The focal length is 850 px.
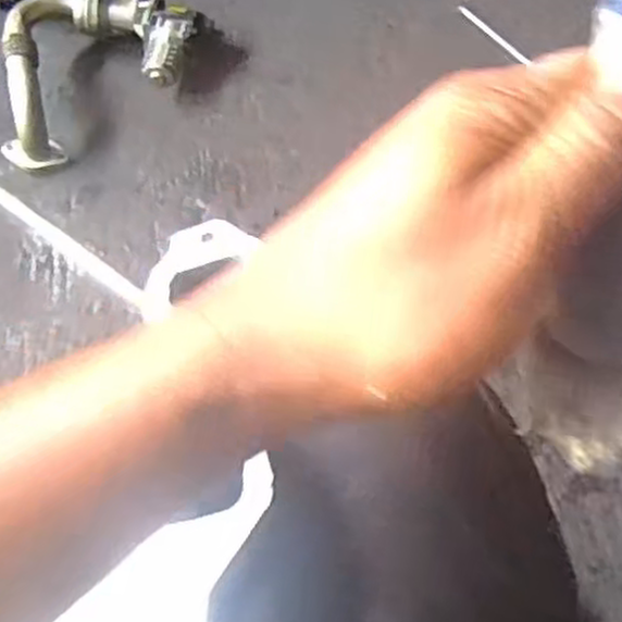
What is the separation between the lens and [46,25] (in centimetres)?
108.7

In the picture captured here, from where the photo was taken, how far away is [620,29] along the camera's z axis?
0.684 feet

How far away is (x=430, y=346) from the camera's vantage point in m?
0.208

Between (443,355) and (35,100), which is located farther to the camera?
(35,100)

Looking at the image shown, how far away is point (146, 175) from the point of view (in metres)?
1.061

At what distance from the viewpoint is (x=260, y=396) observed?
217 millimetres

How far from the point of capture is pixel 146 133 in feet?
3.598

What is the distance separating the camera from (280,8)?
115.6cm

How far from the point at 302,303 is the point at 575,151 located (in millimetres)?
79

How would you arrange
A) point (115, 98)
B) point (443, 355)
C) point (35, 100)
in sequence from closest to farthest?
point (443, 355) → point (35, 100) → point (115, 98)

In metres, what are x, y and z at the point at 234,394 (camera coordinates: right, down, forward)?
(-0.018, 0.019, 0.216)

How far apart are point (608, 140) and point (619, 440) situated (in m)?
0.105

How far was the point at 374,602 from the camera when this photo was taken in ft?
1.150

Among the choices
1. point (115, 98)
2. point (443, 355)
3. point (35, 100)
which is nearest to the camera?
point (443, 355)

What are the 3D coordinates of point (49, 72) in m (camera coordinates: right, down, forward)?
(-0.337, -0.312, 1.104)

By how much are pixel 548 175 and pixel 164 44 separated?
2.990 ft

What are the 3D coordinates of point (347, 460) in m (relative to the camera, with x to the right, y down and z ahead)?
(0.016, 0.060, 0.361)

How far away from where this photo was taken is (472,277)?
0.207 meters

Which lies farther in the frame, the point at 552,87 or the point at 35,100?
the point at 35,100

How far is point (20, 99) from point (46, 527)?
85.3 centimetres

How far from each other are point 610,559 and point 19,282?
2.216 ft
